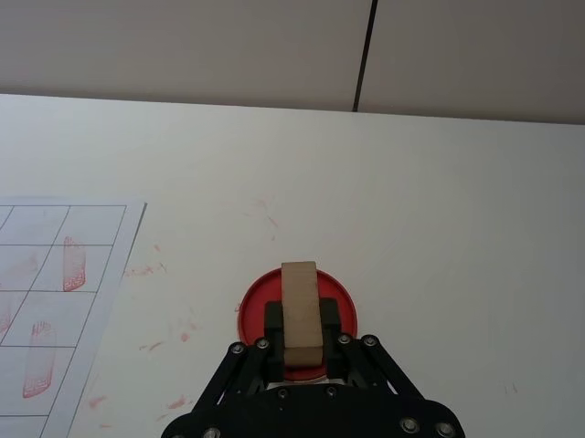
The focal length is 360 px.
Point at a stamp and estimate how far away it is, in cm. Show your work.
Position in the image: (301, 293)
Edge pixels: (298, 262), (304, 366)
Size in pixels = √((304 - 298)² + (366 - 262)²) = 104 px
Actual size ≈ 4.8 cm
Distance from the camera = focal length × actual size / size in pixels = 360 × 4.8 / 104 = 16.6 cm
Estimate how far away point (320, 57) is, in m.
0.329
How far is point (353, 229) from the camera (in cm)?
27.1
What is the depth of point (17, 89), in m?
0.354
